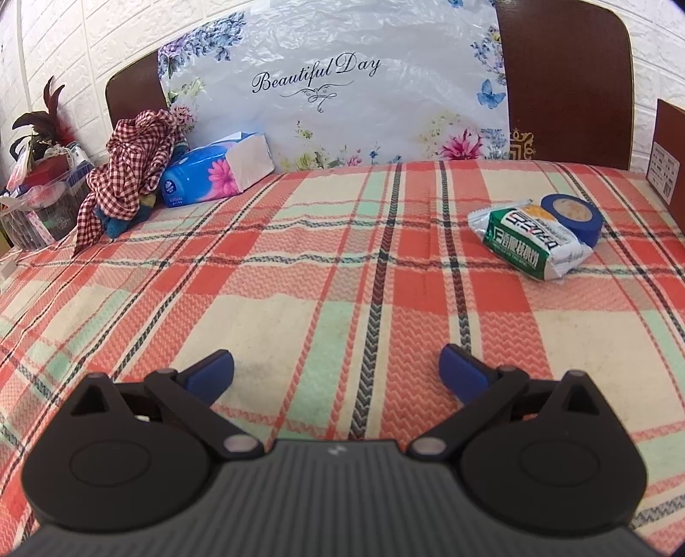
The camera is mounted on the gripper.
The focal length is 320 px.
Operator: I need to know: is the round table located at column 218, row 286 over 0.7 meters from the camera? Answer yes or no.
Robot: not in view
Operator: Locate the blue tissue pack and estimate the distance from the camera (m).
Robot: column 214, row 172, 0.35 meters
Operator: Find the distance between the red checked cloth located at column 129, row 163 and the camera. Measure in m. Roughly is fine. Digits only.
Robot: 0.32
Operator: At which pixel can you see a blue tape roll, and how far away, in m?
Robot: column 572, row 217, 0.19 meters
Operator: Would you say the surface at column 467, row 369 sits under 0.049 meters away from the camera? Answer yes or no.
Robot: no
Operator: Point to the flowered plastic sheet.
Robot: column 334, row 86
